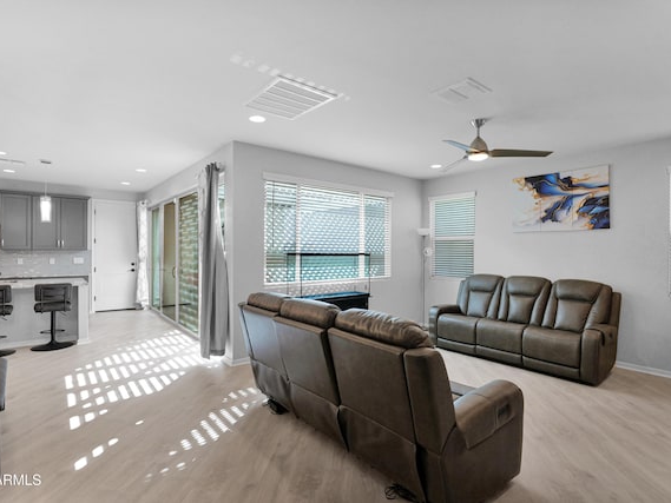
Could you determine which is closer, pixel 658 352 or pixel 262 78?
pixel 262 78

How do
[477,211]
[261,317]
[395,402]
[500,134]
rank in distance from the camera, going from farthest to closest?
1. [477,211]
2. [500,134]
3. [261,317]
4. [395,402]

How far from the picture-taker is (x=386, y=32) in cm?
213

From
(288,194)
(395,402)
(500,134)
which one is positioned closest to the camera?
(395,402)

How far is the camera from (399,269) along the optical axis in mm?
6213

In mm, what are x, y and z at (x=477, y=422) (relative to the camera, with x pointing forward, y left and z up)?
(1824, -702, -850)

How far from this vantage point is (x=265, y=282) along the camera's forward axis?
460cm

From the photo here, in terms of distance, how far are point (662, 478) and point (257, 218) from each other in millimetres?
4106

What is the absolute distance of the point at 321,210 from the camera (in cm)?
523

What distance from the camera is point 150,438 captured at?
2686 mm

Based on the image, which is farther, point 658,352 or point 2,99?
point 658,352

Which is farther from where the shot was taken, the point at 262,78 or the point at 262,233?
the point at 262,233

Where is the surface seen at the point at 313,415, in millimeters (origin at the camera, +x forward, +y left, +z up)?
(2515, 155, -1126)

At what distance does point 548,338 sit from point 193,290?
4.86 m

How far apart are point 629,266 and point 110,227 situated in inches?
358

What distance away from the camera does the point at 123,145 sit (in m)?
4.48

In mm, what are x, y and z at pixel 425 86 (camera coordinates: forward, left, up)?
(2842, -693, 1278)

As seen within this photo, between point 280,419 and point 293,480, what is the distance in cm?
79

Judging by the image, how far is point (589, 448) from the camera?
2591 mm

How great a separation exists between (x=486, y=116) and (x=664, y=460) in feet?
9.67

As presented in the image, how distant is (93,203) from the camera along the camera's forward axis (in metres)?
7.68

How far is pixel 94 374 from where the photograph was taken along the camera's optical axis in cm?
402

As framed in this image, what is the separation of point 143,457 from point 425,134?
3.86 meters
